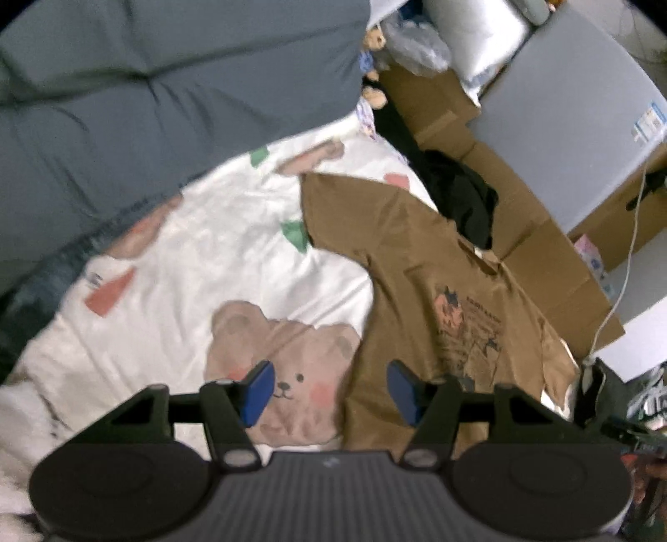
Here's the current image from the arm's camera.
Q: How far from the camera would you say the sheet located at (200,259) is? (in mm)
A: ~424 mm.
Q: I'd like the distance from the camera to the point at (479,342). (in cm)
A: ~58.2 cm.
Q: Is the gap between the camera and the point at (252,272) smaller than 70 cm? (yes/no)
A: Yes.
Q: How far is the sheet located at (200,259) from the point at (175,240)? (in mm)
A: ~52 mm.
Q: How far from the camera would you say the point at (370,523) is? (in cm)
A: ~4.2 cm.
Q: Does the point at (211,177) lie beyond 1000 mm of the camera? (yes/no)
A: No.
